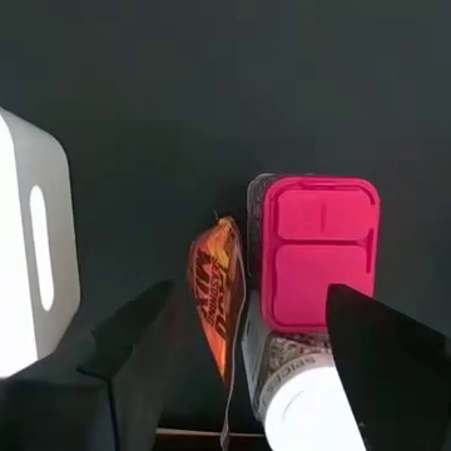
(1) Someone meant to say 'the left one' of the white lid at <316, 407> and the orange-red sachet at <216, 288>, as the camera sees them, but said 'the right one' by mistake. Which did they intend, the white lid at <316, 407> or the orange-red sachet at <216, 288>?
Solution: The orange-red sachet
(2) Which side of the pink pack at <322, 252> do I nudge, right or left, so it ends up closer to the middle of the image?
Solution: Right
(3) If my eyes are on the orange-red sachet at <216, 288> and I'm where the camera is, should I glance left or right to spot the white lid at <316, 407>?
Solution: Right
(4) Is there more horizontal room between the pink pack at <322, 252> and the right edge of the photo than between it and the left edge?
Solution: No
